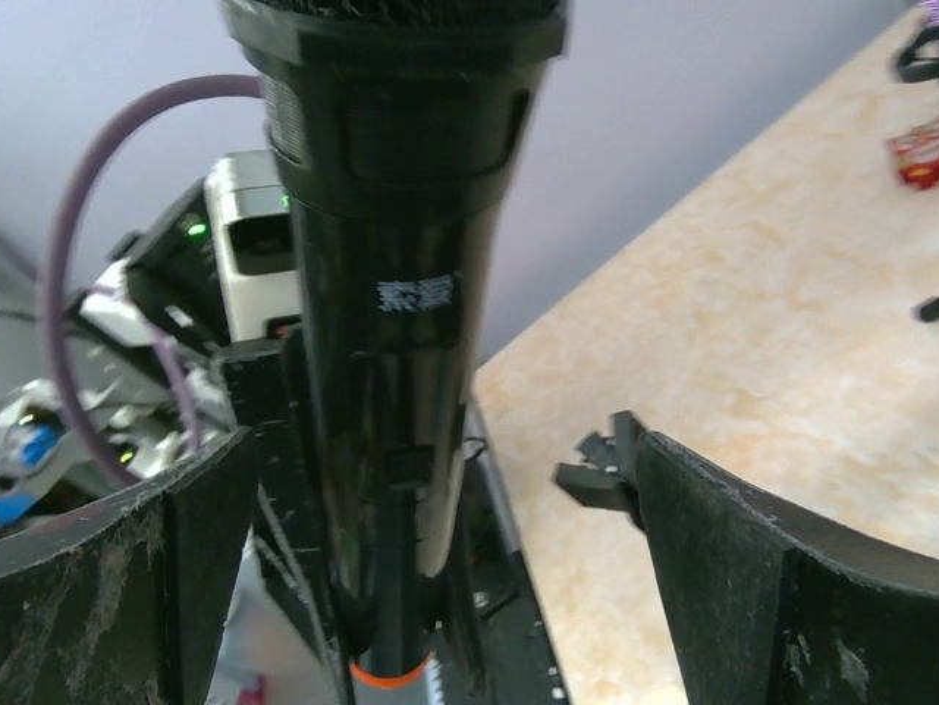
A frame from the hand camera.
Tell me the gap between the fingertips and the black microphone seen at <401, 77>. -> roughly 88 mm
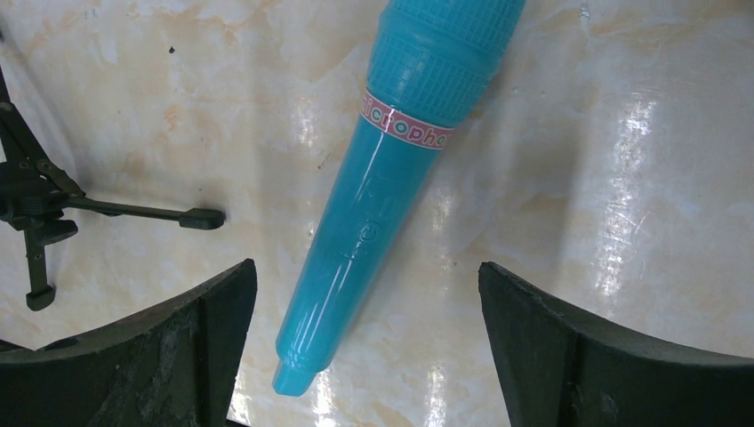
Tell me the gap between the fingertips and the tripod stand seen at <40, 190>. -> roughly 214 mm
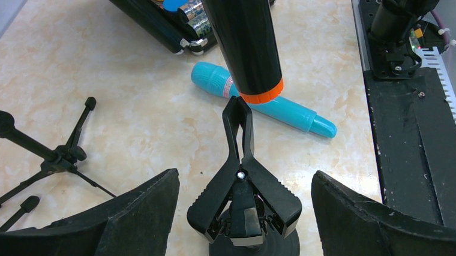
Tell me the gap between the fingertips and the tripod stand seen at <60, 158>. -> roughly 305 mm
